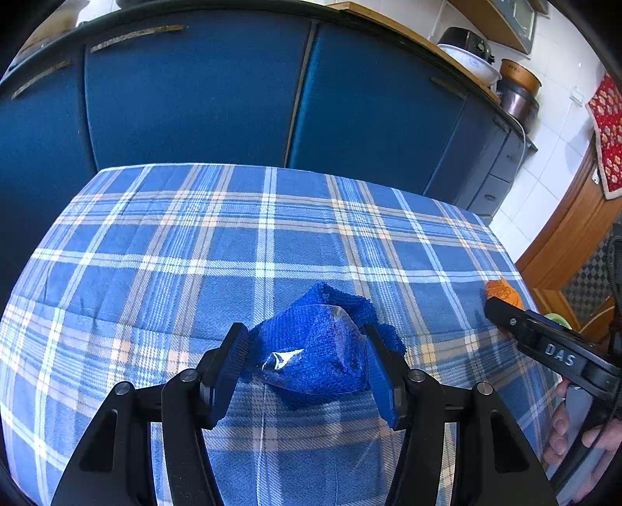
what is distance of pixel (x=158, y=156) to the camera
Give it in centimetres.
33.3

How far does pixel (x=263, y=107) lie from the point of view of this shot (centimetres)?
34.5

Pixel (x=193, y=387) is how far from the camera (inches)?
2.7

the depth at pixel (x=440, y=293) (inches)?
6.9

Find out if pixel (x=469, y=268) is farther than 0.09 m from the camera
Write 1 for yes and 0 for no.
1

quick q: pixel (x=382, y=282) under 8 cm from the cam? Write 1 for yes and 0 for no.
0

